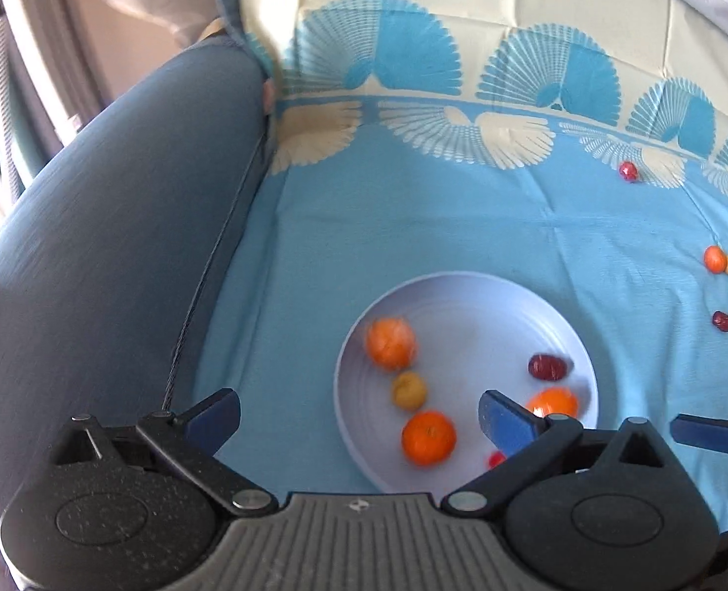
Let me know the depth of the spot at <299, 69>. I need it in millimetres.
452 millimetres.
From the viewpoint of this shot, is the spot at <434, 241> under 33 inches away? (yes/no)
Yes.
